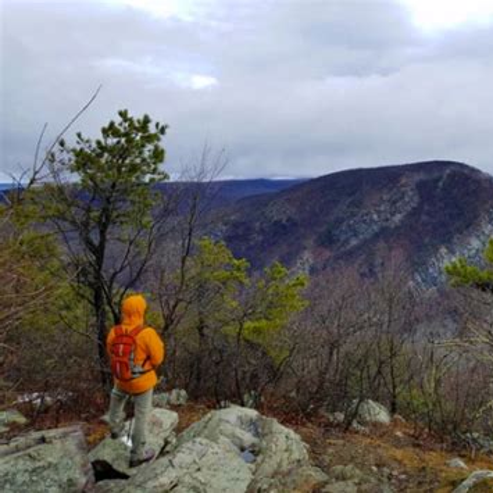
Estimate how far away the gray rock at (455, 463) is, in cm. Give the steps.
Endpoints: (446, 462), (467, 465)
Physical size ≈ 26.9 cm
Size in the image = sqrt((467 - 446)^2 + (465 - 462)^2) = 21 px
Focal length ≈ 580 px
Depth = focal length * physical size / size in the image = 580 * 26.9 / 21 = 743.0 cm
